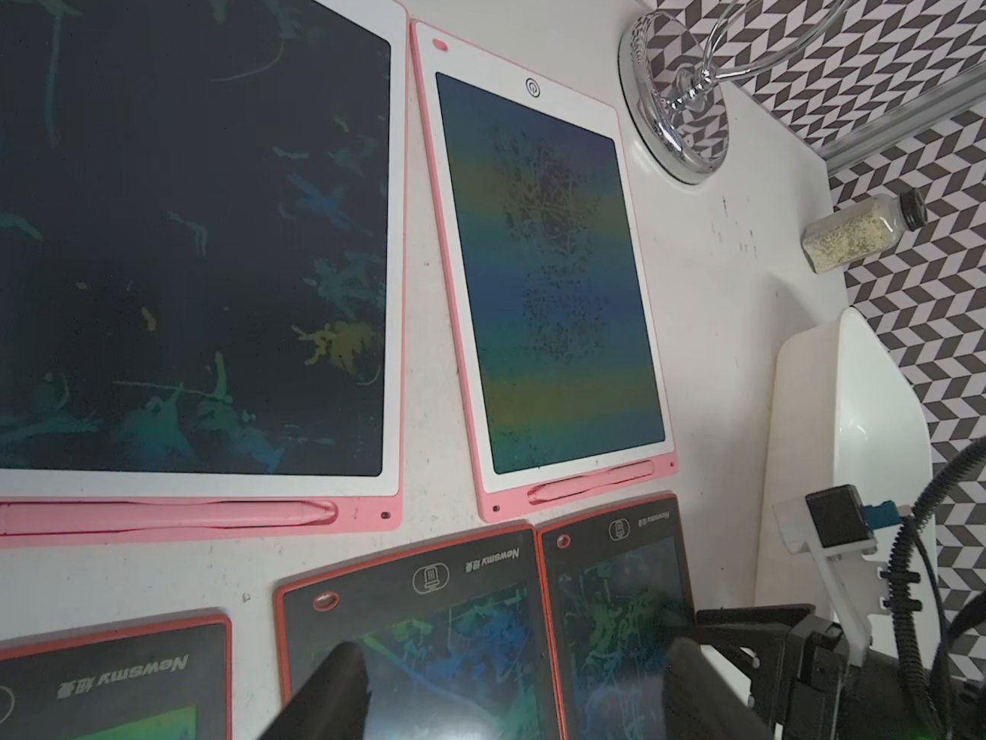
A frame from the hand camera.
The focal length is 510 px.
Which way should the end effector shift to line up with the pink tablet at [104, 339], left or right?
Left
How far is the pink tablet at [104, 339] beyond where the jaws currently end, along the gripper axis?
12.1 centimeters
